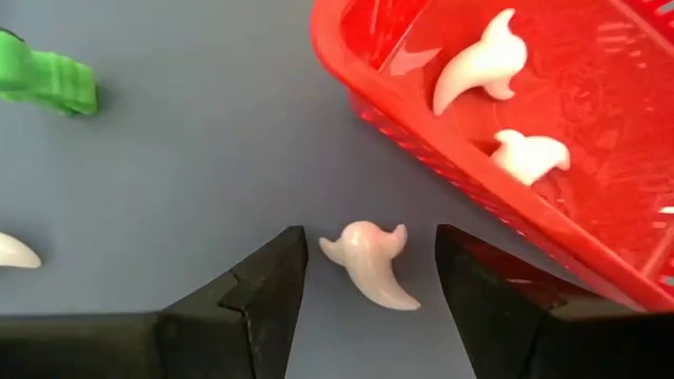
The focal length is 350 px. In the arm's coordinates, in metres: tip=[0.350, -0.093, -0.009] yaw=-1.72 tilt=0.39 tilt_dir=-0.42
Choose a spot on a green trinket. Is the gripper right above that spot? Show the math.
Green trinket: pixel (47, 78)
Going straight down, the gripper lands at: (368, 248)
Offset right in the picture ≈ -0.079 m
Offset up in the picture ≈ 0.043 m
Picture right, in the arm's axes = (cos(yaw), sin(yaw)) = (cos(-1.72), sin(-1.72)) = (-0.149, -0.989)
Picture up, in the arm's axes = (-sin(yaw), cos(yaw)) = (0.989, -0.149)
Move = offset right × picture right + offset up × picture up = -0.079 × (-0.149, -0.989) + 0.043 × (0.989, -0.149) = (0.054, 0.072) m
Target = tip + move = (0.350, -0.093) + (0.054, 0.072) = (0.404, -0.021) m
Distance to move = √(0.054² + 0.072²) = 0.090 m
Lined up (within 0.02 m)? 0.090 ≥ 0.02, so no
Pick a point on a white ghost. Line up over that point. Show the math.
White ghost: pixel (368, 262)
Going straight down, the gripper lands at: (368, 248)
Offset right in the picture ≈ -0.002 m
Offset up in the picture ≈ -0.003 m
Picture right, in the arm's axes = (cos(yaw), sin(yaw)) = (cos(-1.72), sin(-1.72)) = (-0.149, -0.989)
Picture up, in the arm's axes = (-sin(yaw), cos(yaw)) = (0.989, -0.149)
Move = offset right × picture right + offset up × picture up = -0.002 × (-0.149, -0.989) + (-0.003) × (0.989, -0.149) = (-0.003, 0.002) m
Target = tip + move = (0.350, -0.093) + (-0.003, 0.002) = (0.347, -0.091) m
Distance to move = √((-0.003)² + 0.002²) = 0.004 m
Lined up already (within 0.02 m)? 0.004 < 0.02, so yes
